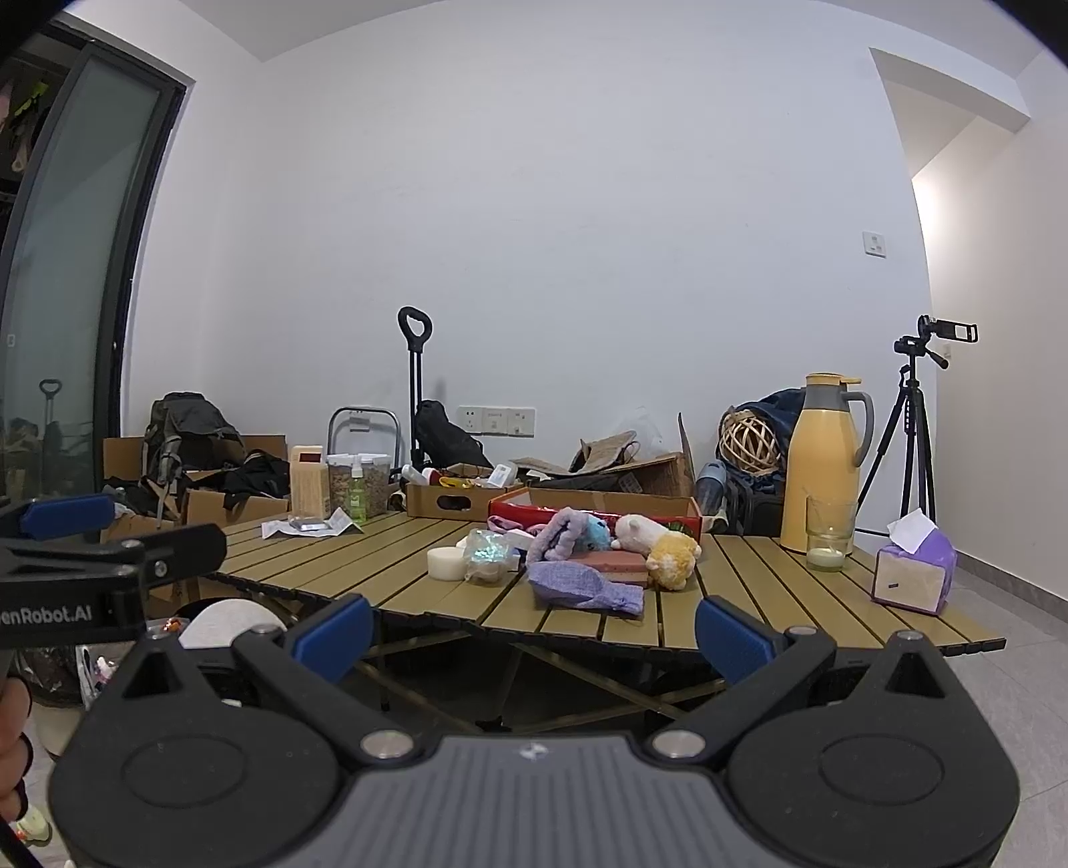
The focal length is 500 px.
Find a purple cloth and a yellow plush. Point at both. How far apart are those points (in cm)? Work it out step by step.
Purple cloth: pixel (561, 583), depth ≈ 51.9 cm
Yellow plush: pixel (673, 555), depth ≈ 57.4 cm
Difference across the image ≈ 13.7 cm
Depth difference = 57.4 - 51.9 = 5.5 cm
Distance = √(difference across the image² + depth difference²) = √(13.7² + 5.5²) = 14.8 cm
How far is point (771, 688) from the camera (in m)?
0.068
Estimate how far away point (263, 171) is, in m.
1.644
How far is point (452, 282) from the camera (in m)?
1.555
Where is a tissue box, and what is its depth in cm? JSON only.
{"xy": [918, 579], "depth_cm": 45.0}
